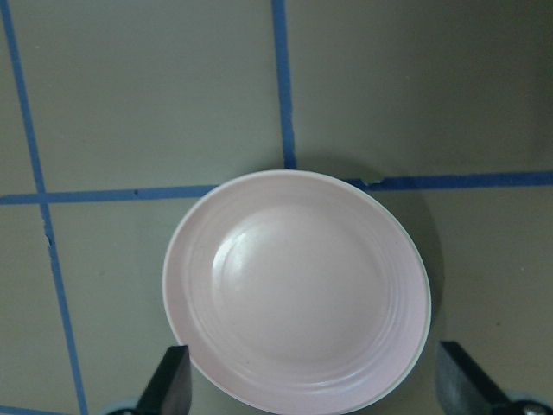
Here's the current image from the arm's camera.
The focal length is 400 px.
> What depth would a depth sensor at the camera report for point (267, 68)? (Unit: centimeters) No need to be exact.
31
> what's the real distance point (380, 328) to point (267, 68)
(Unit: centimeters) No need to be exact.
22
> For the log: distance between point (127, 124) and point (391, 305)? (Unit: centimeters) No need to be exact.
27
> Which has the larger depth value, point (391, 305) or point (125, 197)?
point (125, 197)
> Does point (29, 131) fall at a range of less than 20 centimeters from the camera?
no
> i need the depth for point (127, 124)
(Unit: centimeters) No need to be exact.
34
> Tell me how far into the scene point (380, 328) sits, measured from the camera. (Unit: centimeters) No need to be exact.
32
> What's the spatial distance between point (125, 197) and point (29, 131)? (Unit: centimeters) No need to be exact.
11
